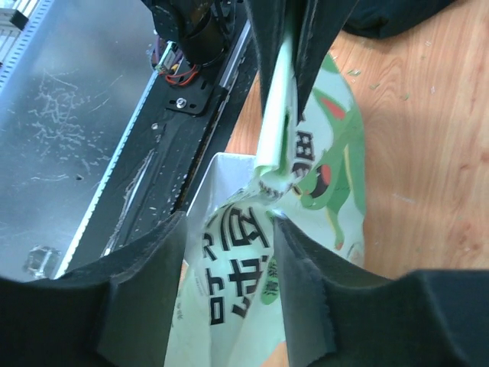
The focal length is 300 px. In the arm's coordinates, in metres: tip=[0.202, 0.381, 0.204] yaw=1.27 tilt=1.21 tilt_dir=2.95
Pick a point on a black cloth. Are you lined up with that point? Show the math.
Black cloth: pixel (380, 19)
Going straight down, the gripper lands at: (229, 220)
Offset right in the image ≈ 0.125 m
Offset up in the image ≈ 0.244 m
Image right, in the arm's axes = (cos(yaw), sin(yaw)) = (cos(1.27), sin(1.27)) = (0.296, 0.955)
Image up, in the arm's axes = (-sin(yaw), cos(yaw)) = (-0.955, 0.296)
Move = offset right × image right + offset up × image up = 0.125 × (0.296, 0.955) + 0.244 × (-0.955, 0.296) = (-0.196, 0.192) m
Target = tip + move = (0.202, 0.381) + (-0.196, 0.192) = (0.006, 0.573) m
Length of the move = √((-0.196)² + 0.192²) = 0.274 m
Lined up (within 0.02 m)? 0.274 ≥ 0.02, so no
